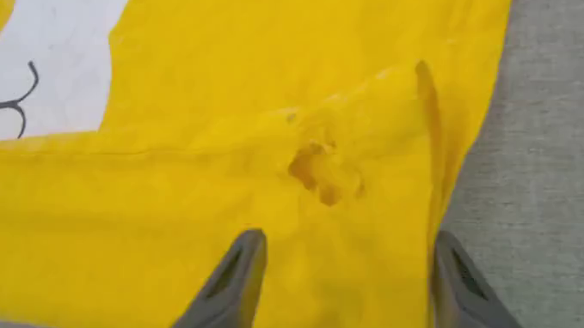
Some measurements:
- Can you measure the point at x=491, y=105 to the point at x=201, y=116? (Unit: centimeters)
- 9.5 cm or so.
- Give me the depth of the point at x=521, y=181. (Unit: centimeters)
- It's roughly 11.3 cm from the lens.
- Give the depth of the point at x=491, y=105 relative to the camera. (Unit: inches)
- I'd say 4.8 in.
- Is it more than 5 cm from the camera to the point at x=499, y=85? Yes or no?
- yes
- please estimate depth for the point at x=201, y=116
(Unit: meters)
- 0.152 m or so.
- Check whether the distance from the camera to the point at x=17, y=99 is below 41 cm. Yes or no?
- yes
